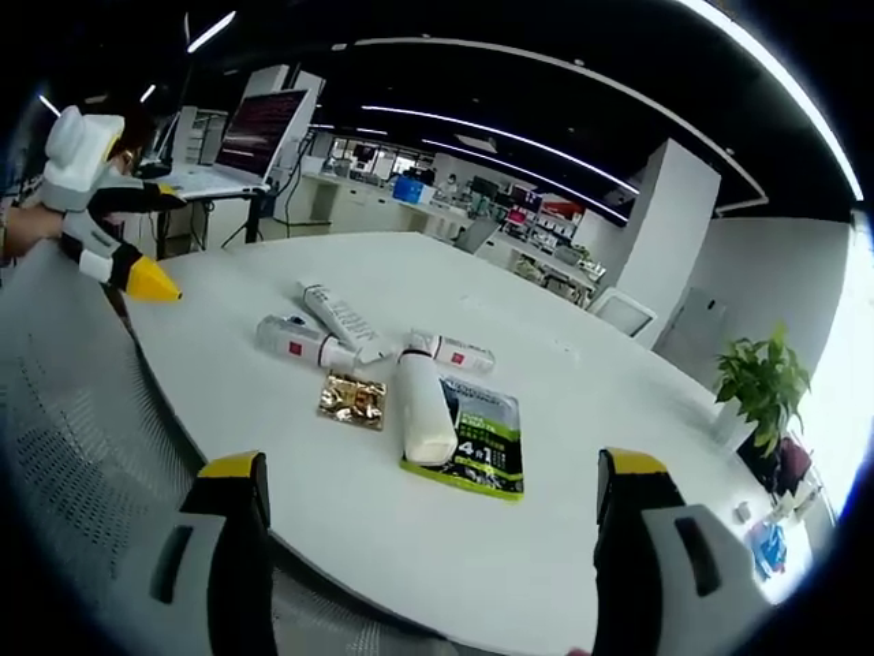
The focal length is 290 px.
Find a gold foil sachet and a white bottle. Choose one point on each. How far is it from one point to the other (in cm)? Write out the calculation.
Gold foil sachet: at (353, 399), depth ≈ 27.2 cm
White bottle: at (425, 407), depth ≈ 24.2 cm
Difference across the image ≈ 7.3 cm
Depth difference = 27.2 - 24.2 = 3.0 cm
Straight-line distance = √(difference across the image² + depth difference²) = √(7.3² + 3.0²) = 7.9 cm
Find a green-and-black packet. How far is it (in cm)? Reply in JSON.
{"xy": [481, 436], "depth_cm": 27.8}
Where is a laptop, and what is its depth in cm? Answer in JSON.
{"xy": [246, 146], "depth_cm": 49.1}
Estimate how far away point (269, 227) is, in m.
3.018
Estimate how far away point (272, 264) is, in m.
0.486
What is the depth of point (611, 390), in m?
0.493
